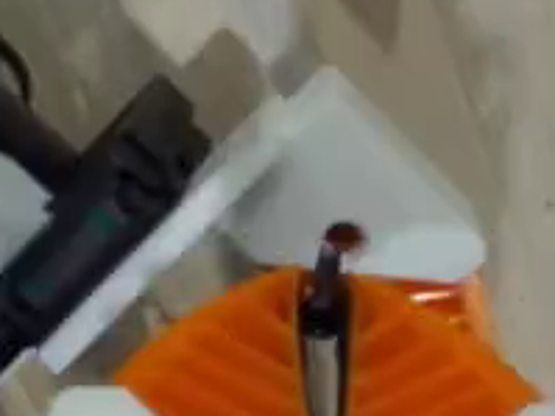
From the viewpoint of this photo, point (x=464, y=369) is 15.7 cm away.
The depth at point (x=96, y=319) is 22.0 cm.
Measured from the camera, point (x=76, y=20) is 39.7 cm away.
A string stretched from point (x=101, y=266) to point (x=299, y=210) would measure 4.4 cm.
